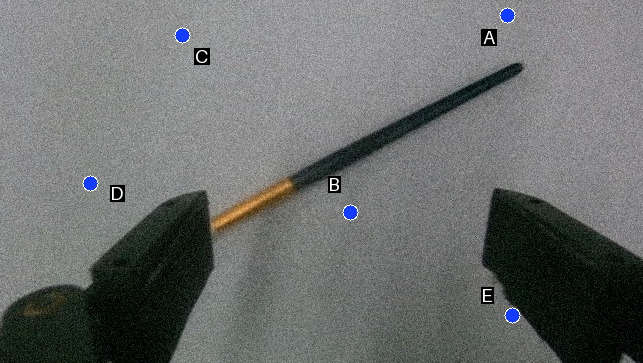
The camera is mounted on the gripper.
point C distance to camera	156 millimeters
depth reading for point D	150 millimeters
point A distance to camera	162 millimeters
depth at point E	153 millimeters
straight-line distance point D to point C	75 millimeters
